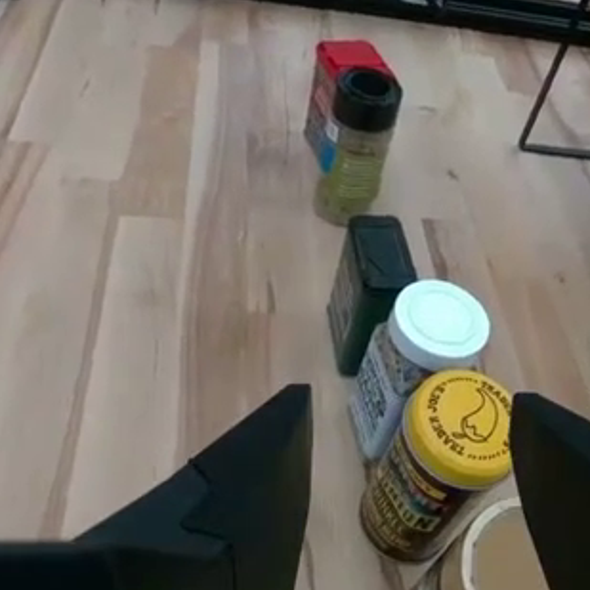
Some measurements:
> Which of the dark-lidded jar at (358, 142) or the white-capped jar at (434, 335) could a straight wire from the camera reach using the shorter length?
the white-capped jar
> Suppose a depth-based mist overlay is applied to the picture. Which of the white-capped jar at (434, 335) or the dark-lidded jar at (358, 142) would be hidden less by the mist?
the white-capped jar
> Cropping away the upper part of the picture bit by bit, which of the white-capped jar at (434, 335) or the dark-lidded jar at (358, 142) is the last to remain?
the white-capped jar
